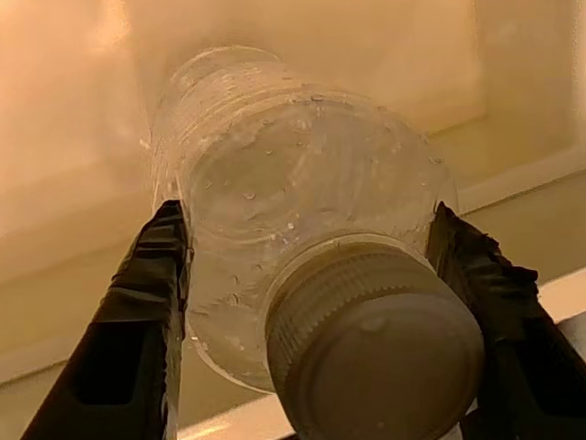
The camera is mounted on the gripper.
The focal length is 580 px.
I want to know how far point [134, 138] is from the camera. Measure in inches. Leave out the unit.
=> 10
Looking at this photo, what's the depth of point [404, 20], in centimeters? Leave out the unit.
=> 28
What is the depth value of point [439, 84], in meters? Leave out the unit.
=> 0.29
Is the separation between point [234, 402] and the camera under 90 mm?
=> nope
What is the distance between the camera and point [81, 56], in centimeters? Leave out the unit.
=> 24
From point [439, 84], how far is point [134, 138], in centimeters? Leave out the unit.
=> 15
